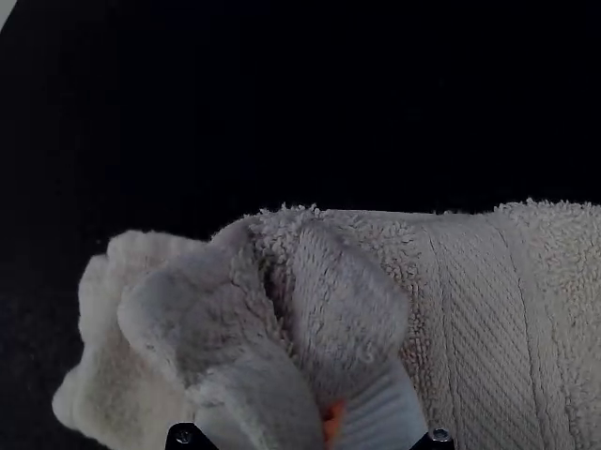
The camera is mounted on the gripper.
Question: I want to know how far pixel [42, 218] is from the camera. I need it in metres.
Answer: 0.280 m

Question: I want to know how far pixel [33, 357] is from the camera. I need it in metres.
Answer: 0.255 m

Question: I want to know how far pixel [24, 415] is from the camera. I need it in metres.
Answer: 0.248 m

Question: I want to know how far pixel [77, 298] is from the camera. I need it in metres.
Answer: 0.248 m

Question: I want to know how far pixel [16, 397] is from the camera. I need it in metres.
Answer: 0.255 m

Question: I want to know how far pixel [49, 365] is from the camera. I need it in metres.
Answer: 0.247 m

